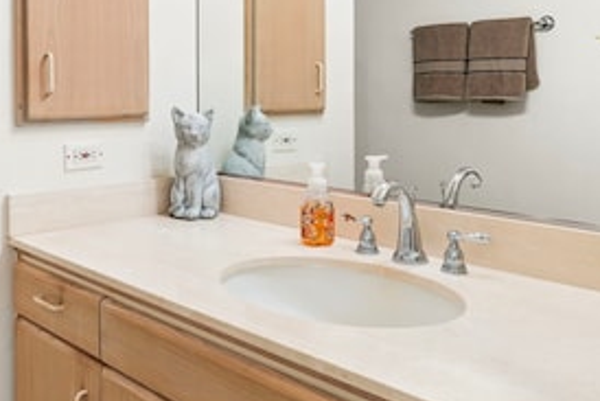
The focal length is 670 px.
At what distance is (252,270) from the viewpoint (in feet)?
4.92

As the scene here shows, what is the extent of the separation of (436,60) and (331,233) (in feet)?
1.54

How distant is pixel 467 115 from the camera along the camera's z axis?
5.01ft

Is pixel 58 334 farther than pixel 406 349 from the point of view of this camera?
Yes

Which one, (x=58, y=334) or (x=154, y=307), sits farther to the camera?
(x=58, y=334)

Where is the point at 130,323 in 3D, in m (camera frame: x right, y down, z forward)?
(-0.33, 0.23, 1.29)

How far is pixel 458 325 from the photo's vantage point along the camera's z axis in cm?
113

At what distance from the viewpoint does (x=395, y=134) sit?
1.66 meters

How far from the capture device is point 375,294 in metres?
1.48

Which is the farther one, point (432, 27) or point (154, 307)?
point (432, 27)

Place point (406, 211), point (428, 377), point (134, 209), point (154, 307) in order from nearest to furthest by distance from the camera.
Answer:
point (428, 377) → point (154, 307) → point (406, 211) → point (134, 209)

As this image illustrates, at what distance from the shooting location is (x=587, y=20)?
4.35 feet

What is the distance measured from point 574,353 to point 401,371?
0.26 meters

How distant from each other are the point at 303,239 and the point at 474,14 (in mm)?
641

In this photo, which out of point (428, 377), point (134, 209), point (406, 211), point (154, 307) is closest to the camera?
point (428, 377)

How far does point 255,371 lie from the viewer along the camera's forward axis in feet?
3.51

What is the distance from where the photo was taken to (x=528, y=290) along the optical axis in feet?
4.33

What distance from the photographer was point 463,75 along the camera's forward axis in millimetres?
1507

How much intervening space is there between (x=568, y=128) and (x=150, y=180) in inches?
42.7

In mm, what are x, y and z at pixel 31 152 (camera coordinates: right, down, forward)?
(-688, -120, 1638)

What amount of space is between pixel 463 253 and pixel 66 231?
37.5 inches

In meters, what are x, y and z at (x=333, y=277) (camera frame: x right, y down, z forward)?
(0.07, 0.16, 1.53)

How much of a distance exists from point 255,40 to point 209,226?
58 cm
